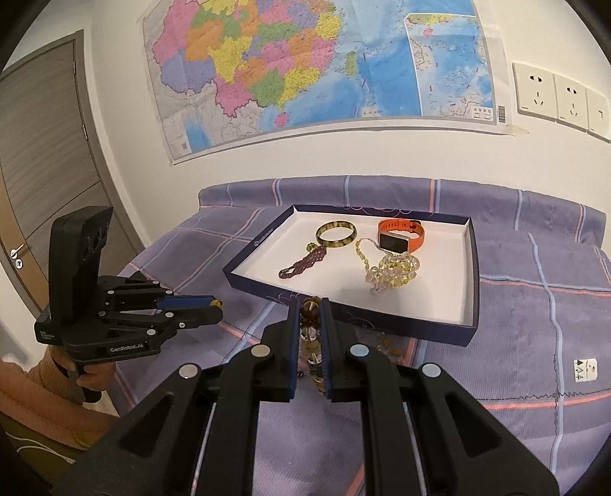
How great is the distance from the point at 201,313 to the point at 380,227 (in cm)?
25.3

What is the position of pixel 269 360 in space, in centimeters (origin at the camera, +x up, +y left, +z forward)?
(-4.0, 1.3, 7.4)

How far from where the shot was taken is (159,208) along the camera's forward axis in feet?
3.199

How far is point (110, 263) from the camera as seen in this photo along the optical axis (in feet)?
3.594

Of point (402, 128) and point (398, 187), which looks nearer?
point (402, 128)

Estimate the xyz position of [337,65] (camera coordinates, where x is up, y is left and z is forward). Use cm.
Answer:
(31.8, -5.2, 32.0)

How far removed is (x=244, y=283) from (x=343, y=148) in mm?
310

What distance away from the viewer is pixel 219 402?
0.169 ft

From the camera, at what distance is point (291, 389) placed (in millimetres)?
65

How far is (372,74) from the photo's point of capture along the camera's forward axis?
1.005 feet

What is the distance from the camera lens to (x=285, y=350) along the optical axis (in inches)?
3.22

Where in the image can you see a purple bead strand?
[302, 265]

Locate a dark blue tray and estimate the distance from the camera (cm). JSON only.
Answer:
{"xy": [472, 275], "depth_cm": 21.1}

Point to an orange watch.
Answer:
(401, 235)

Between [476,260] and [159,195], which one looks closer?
[476,260]

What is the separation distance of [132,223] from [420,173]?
1581 mm

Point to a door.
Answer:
[42, 153]

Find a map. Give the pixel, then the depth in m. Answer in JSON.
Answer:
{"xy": [306, 65], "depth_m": 0.341}

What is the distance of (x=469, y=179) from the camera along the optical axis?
32.9cm

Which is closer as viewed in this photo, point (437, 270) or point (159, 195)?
point (437, 270)

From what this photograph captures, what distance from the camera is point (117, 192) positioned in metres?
1.083

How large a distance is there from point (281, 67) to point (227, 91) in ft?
0.539

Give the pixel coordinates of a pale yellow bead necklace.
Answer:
(390, 271)
